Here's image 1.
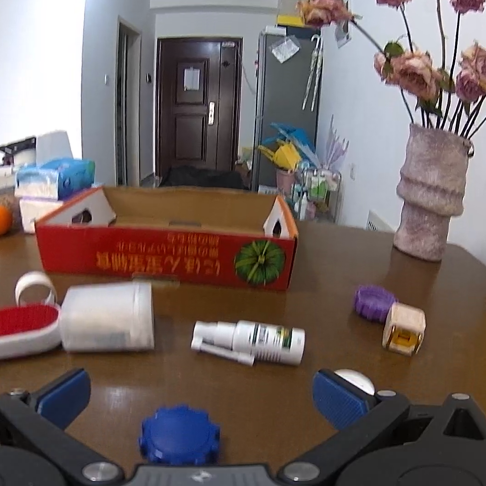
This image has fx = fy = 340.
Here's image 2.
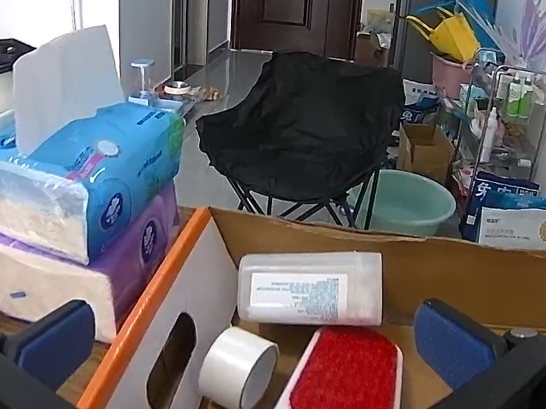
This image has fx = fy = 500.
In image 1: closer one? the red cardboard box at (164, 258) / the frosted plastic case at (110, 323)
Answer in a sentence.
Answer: In the depth comparison of the red cardboard box at (164, 258) and the frosted plastic case at (110, 323), the closer one is the frosted plastic case.
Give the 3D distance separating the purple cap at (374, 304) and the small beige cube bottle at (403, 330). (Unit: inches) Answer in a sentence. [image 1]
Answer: The direct distance between the purple cap at (374, 304) and the small beige cube bottle at (403, 330) works out to 2.3 inches.
